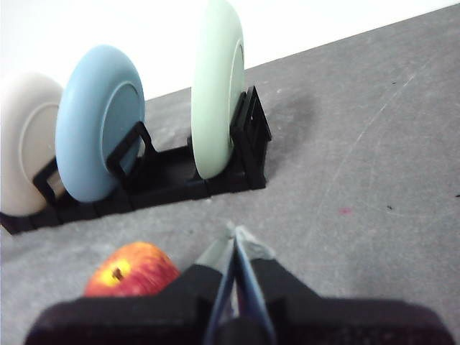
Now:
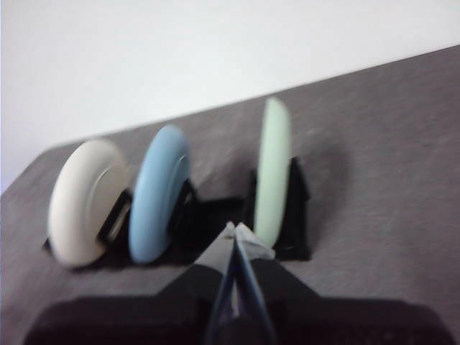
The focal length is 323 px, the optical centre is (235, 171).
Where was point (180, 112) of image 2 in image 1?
[154, 94]
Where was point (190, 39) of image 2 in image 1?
[162, 13]
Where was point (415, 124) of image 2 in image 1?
[384, 70]
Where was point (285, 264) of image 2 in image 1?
[237, 196]
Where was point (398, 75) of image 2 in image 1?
[370, 39]
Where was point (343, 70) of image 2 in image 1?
[317, 43]
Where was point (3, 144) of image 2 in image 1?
out of view
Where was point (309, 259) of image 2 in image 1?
[263, 186]
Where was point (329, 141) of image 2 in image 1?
[297, 94]
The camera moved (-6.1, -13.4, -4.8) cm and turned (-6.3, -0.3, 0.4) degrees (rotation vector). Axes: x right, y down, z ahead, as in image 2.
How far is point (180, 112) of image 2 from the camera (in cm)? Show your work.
In image 1: (154, 94)
Lens distortion: small
Without the rotation = (154, 94) rotated by (6.3, 0.3, -0.4) degrees = (152, 56)
Shift in y = 56 − 112 = -56 px
Pixels from centre = 56 − 171 = -115 px
Depth = (focal length × move down − pixels from centre × move ahead) ÷ shift = (323 × (-13.4) − (-115) × (-4.8)) ÷ (-56) = (-4328.2 − 552) ÷ (-56) = -4880.2 ÷ (-56) = 87.1 cm
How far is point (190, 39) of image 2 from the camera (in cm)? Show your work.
In image 1: (162, 13)
Lens distortion: small
Without the rotation = (162, 13) rotated by (6.3, 0.3, -0.4) degrees = (158, -33)
Shift in y = -33 − 39 = -72 px
Pixels from centre = -33 − 171 = -204 px
Depth = (focal length × move down − pixels from centre × move ahead) ÷ shift = (323 × (-13.4) − (-204) × (-4.8)) ÷ (-72) = (-4328.2 − 979.2) ÷ (-72) = -5307.4 ÷ (-72) = 73.7 cm
